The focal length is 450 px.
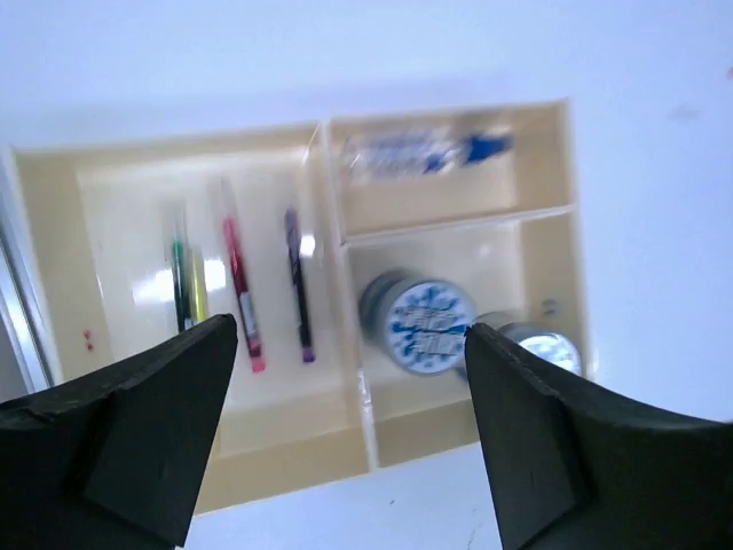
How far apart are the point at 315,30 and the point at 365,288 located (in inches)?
8.23

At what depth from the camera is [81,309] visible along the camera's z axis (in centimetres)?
28.9

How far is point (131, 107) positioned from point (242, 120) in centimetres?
7.9

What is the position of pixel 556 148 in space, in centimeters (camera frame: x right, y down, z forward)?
(14.1, -9.7, 33.3)

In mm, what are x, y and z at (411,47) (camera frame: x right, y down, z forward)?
(38, -193, 373)

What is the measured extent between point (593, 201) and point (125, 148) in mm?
388

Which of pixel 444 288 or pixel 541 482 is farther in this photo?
pixel 444 288

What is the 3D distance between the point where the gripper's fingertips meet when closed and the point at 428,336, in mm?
161

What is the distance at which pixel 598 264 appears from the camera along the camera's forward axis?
0.416m

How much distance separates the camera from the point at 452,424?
14.03 inches

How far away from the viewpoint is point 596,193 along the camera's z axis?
1.359 ft

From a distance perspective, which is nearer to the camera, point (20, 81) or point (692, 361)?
point (20, 81)

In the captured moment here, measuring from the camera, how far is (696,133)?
0.438 meters

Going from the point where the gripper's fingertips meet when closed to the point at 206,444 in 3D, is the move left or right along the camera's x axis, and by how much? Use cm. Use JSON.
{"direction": "left", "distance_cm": 3.8}

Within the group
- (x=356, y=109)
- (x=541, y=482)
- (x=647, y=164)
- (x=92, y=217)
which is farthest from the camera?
(x=647, y=164)

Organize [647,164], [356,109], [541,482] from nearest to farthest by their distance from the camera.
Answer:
1. [541,482]
2. [356,109]
3. [647,164]

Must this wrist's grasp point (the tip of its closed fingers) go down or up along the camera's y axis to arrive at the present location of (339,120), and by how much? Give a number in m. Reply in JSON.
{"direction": "up", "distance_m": 0.129}

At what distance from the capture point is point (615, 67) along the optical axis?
41.6 cm

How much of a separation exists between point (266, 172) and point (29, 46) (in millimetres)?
182

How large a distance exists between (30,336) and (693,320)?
57.9 centimetres

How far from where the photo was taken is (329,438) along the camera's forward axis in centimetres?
35.8

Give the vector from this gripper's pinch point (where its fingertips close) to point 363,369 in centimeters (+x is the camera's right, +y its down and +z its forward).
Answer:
(0.4, 4.9, 18.0)

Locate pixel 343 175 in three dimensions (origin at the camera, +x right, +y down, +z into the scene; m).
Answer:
(-0.019, -0.082, 0.358)

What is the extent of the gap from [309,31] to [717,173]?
1.365ft

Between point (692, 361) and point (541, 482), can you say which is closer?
point (541, 482)

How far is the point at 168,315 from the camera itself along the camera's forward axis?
33.2 cm

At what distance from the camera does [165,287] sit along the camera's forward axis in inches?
13.05
